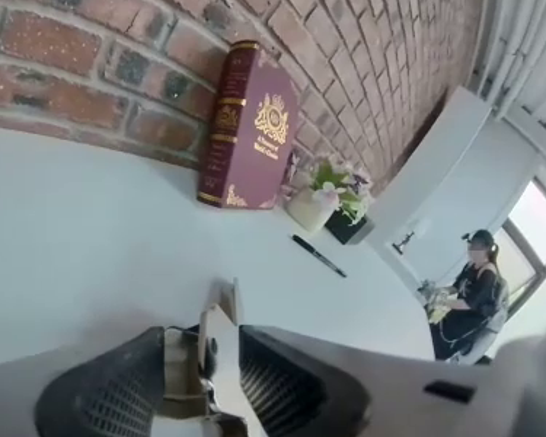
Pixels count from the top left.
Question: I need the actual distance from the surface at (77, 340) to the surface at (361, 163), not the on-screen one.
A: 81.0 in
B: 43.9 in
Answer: B

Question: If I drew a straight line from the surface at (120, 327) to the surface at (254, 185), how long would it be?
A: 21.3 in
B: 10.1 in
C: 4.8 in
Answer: B

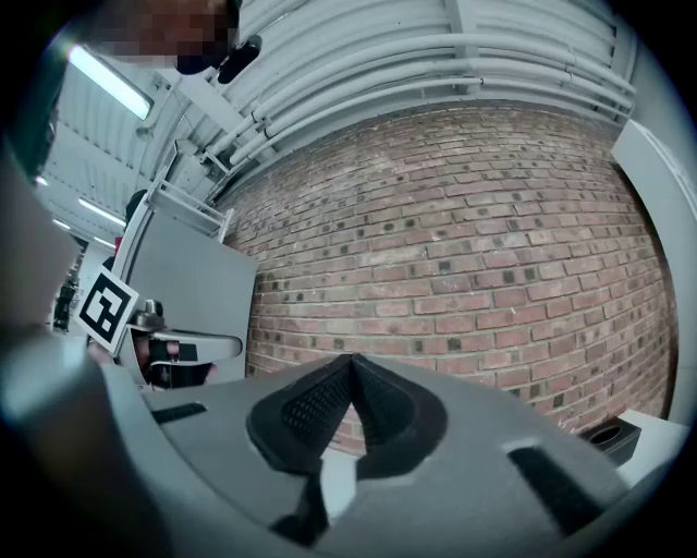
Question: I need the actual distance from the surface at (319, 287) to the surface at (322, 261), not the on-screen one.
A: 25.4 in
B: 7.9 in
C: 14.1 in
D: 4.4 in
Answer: D

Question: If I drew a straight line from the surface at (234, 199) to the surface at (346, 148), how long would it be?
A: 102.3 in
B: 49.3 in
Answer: B

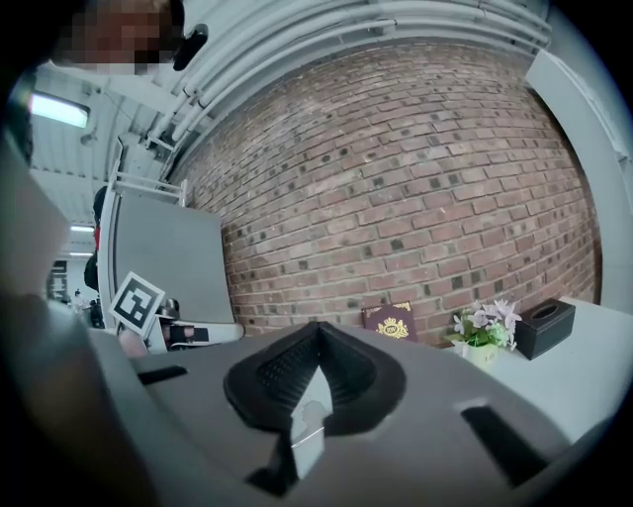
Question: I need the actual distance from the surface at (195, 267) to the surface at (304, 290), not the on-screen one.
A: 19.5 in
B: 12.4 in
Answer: A

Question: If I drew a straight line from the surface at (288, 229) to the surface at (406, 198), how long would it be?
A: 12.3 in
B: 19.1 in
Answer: B

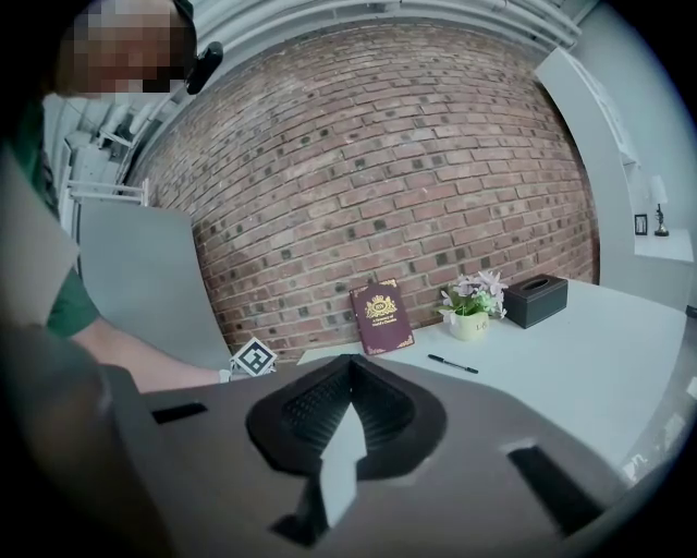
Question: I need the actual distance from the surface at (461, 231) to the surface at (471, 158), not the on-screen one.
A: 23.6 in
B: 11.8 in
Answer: B

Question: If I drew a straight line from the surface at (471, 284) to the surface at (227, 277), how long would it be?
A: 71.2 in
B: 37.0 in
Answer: B

